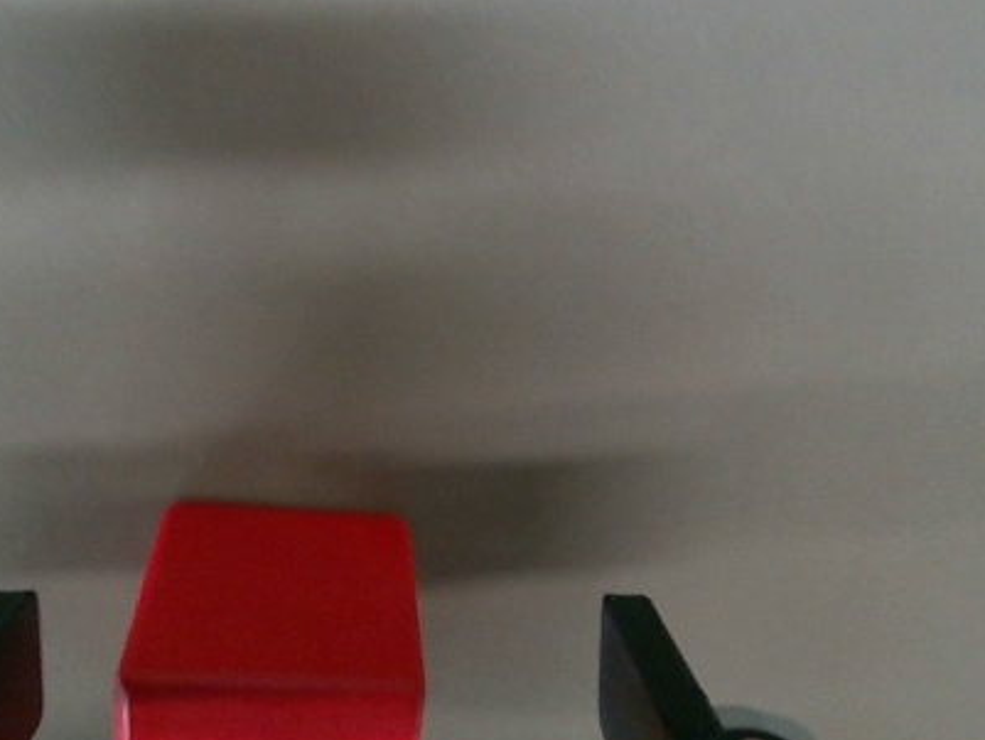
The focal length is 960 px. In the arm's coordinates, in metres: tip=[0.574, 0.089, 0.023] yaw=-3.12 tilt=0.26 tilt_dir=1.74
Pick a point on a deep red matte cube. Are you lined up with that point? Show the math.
Deep red matte cube: pixel (273, 677)
Where the gripper would land: (323, 616)
Gap right in the image ≈ -0.008 m
Gap up in the image ≈ -0.001 m
Image right, in the arm's axes = (cos(yaw), sin(yaw)) = (cos(-3.12), sin(-3.12)) = (-1.000, -0.022)
Image up, in the arm's axes = (-sin(yaw), cos(yaw)) = (0.022, -1.000)
Move = gap right × image right + gap up × image up = -0.008 × (-1.000, -0.022) + (-0.001) × (0.022, -1.000) = (0.008, 0.001) m
Target = tip + move = (0.574, 0.089) + (0.008, 0.001) = (0.582, 0.090) m
Length of the move = √(0.008² + 0.001²) = 0.008 m
Lined up (within 0.02 m)? 0.008 < 0.02, so yes
